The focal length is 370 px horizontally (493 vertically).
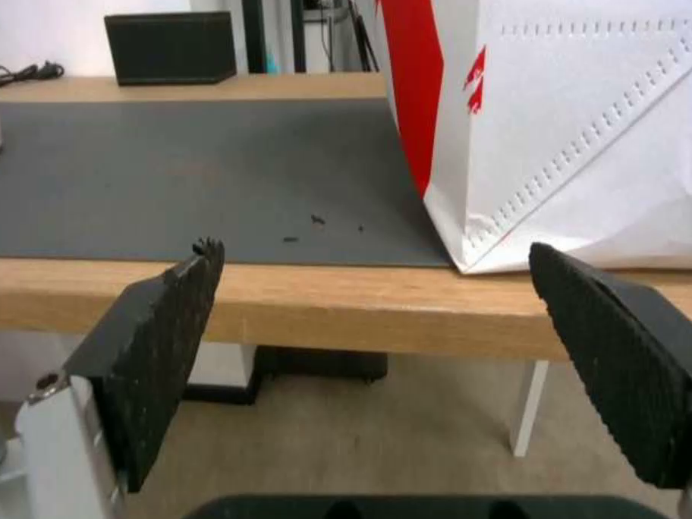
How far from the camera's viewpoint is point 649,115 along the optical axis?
0.553 feet

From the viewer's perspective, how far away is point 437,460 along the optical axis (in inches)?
40.03

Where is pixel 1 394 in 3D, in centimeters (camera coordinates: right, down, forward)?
(-111.9, 32.8, 119.2)

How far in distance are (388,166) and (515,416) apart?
2.996ft

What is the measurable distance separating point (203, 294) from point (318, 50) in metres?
1.938

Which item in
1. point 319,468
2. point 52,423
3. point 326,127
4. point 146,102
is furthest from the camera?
point 319,468

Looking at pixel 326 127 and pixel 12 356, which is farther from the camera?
pixel 12 356

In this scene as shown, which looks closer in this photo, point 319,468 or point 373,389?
point 319,468

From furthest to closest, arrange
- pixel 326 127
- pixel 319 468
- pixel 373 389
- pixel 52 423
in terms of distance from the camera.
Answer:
pixel 373 389
pixel 319 468
pixel 326 127
pixel 52 423

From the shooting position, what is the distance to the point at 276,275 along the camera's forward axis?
0.718ft

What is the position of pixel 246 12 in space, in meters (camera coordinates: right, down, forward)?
(-0.248, -0.462, 0.904)

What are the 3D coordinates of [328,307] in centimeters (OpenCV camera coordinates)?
(-0.9, 1.9, 19.8)

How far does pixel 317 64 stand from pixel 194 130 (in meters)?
1.543

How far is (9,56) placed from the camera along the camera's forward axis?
2.763 ft

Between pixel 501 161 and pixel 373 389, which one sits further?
pixel 373 389

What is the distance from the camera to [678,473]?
0.073m

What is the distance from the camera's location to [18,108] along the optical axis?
582 millimetres

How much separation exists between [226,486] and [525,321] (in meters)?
1.005

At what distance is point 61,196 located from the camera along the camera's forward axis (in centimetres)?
32.7

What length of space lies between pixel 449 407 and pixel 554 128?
1.071 m

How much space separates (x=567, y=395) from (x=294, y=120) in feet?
3.803

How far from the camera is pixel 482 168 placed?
18.6 cm

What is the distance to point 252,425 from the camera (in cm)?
111.8
